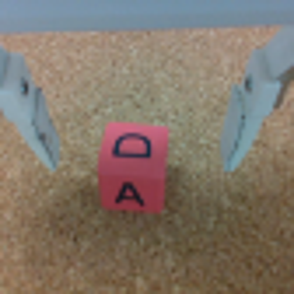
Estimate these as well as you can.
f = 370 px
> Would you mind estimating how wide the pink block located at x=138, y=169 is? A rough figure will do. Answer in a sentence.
I'd estimate 3 cm.
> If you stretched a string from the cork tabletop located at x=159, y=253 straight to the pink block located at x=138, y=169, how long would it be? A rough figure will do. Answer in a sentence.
It's about 5 cm.
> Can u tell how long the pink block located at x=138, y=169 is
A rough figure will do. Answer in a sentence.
I'd guess 4 cm.
